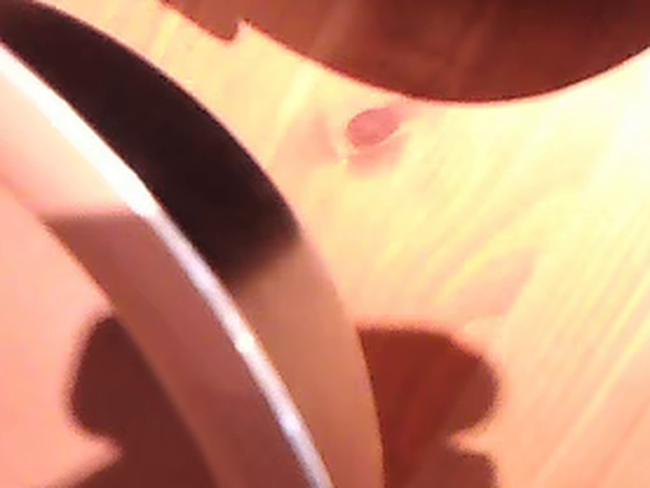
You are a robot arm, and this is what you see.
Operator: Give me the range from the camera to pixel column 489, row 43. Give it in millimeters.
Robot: 311
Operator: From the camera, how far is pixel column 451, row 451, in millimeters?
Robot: 326
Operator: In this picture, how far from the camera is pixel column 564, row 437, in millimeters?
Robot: 321
